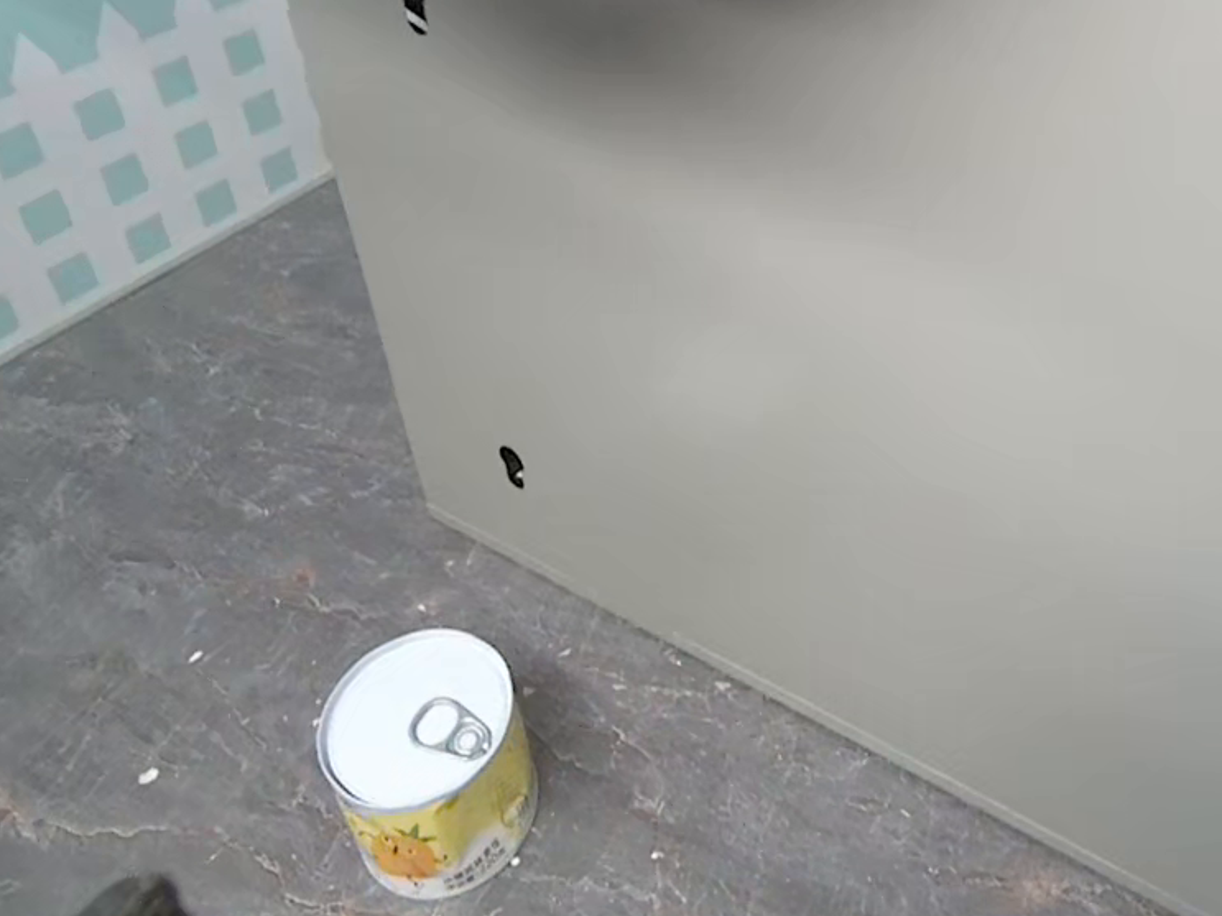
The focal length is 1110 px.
Question: Exceeds 100 millimetres in width: the small round can at (x=421, y=730)? (Y/N)
Answer: N

Question: I want to know how far the small round can at (x=421, y=730) is from the camera.
Answer: 427 millimetres

